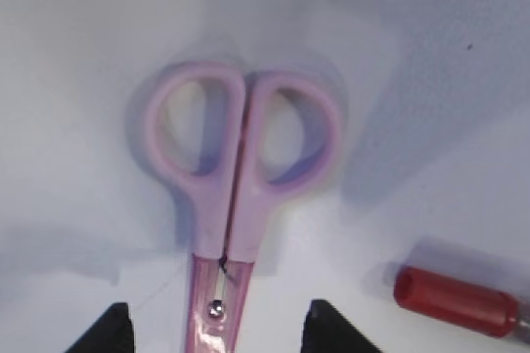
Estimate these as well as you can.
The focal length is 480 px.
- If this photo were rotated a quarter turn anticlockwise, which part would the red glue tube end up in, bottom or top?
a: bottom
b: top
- b
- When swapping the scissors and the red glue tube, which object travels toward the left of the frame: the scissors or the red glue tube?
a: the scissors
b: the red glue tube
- b
